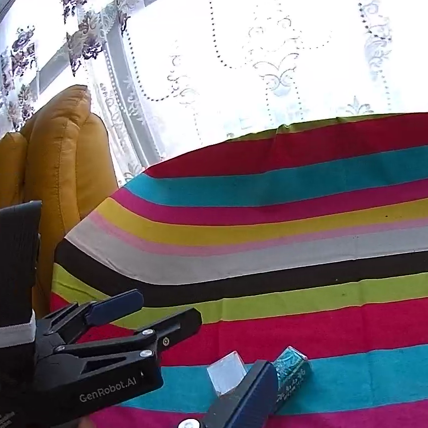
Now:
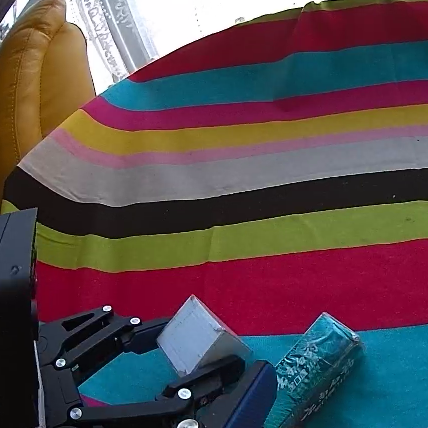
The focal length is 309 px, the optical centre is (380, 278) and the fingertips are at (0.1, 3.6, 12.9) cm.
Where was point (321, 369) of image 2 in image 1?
[287, 373]
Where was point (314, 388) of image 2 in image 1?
[283, 384]
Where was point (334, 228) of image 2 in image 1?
[299, 301]
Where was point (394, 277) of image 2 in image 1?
[331, 329]
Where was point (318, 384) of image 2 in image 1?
[285, 381]
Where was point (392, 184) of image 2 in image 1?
[336, 271]
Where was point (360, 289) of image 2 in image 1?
[311, 336]
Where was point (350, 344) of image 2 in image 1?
[303, 361]
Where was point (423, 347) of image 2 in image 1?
[345, 366]
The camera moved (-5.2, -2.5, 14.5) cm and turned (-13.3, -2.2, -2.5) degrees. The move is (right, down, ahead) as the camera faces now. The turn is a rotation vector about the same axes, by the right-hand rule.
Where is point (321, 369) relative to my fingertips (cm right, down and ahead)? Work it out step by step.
Match in image 1: (287, 373)
Lens distortion: too large to triangulate
Depth by eye: about 14.7 cm
Right of the camera: about -2.9 cm
Down from the camera: about 4.5 cm
Offset = (right, down, depth) - fingertips = (-2.9, 4.5, 14.7) - (0.1, 3.6, 12.9) = (-3.0, 0.9, 1.8) cm
Between the fingers? maybe
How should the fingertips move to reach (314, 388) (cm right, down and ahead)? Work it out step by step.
Match in image 1: (283, 384)
Lens distortion: too large to triangulate
Depth by eye: about 14.4 cm
Right of the camera: about -3.3 cm
Down from the camera: about 5.5 cm
Offset = (right, down, depth) - fingertips = (-3.3, 5.5, 14.4) - (0.1, 3.6, 12.9) = (-3.4, 1.9, 1.5) cm
Between the fingers? no
